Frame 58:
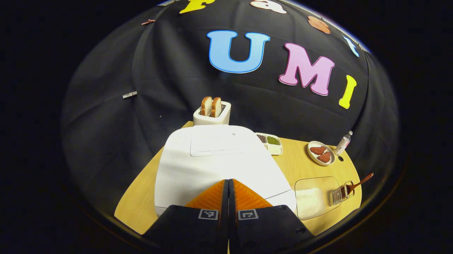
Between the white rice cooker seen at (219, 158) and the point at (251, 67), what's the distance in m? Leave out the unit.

0.522

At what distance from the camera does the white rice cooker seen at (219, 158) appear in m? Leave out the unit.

0.207

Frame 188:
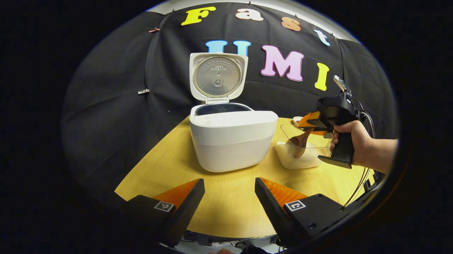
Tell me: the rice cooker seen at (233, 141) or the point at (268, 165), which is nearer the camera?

rice cooker seen at (233, 141)

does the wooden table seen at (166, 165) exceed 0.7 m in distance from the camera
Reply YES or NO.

NO

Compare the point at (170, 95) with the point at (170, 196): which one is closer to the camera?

point at (170, 196)

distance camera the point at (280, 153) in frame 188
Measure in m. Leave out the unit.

0.351

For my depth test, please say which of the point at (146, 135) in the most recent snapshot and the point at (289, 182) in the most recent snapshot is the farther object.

point at (146, 135) in the most recent snapshot

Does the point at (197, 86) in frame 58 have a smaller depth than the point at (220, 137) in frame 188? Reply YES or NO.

NO

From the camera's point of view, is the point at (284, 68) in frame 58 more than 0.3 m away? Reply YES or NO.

YES

